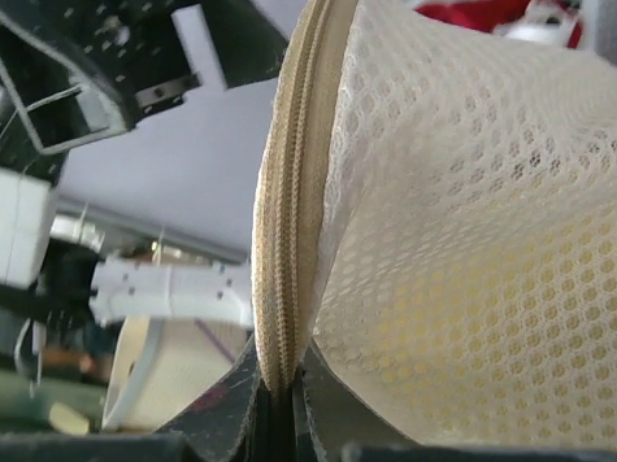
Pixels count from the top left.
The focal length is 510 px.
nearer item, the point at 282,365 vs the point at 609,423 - The point at 282,365.
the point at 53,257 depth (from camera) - 55.4 cm.
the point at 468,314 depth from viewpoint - 16.6 cm.
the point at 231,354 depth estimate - 93.5 cm.
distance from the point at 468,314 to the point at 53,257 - 51.2 cm.
